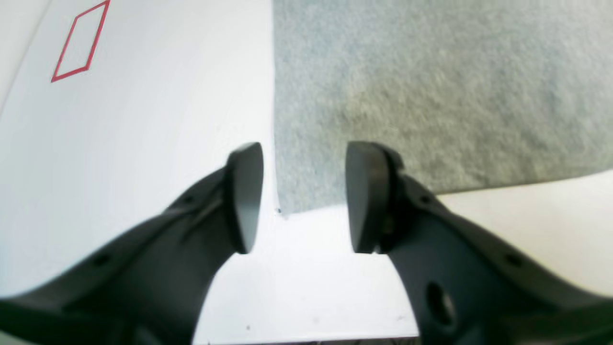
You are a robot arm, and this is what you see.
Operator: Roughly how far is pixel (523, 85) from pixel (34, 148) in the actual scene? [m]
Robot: 0.602 metres.
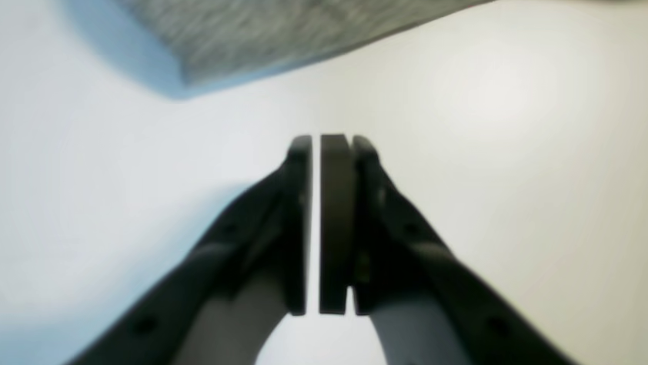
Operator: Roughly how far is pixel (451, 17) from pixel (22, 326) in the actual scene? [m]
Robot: 0.175 metres.
